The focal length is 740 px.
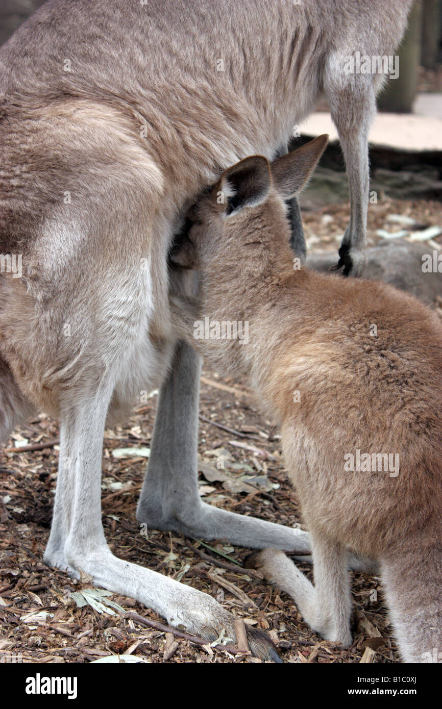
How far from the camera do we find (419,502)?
254 centimetres

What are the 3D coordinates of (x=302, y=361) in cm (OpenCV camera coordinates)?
(31, 3, 280)

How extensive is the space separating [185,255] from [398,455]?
1.34 meters

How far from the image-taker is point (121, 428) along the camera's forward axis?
4805 mm

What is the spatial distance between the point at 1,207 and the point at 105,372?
760 millimetres

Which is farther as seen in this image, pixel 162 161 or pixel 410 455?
pixel 162 161

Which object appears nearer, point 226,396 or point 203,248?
point 203,248

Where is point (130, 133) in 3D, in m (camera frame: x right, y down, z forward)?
(-0.37, -0.90, 3.02)

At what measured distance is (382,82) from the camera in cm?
370

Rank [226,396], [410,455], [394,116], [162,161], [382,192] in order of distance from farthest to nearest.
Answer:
[394,116] > [382,192] > [226,396] > [162,161] > [410,455]

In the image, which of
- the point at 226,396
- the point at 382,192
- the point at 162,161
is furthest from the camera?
the point at 382,192

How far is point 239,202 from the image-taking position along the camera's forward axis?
3.22 meters

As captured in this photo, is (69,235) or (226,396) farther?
(226,396)

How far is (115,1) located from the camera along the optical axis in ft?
10.5

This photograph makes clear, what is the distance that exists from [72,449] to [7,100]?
1.47 meters

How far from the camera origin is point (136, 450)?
454 centimetres

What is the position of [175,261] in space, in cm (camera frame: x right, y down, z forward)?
(-20, -42, 334)

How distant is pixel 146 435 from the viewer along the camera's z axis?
4750 millimetres

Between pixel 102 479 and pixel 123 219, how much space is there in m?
1.79

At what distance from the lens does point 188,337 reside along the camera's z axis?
3285 mm

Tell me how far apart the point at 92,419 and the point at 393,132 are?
7.12 meters

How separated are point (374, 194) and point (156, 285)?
1.57 metres

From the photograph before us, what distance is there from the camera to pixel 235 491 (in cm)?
421
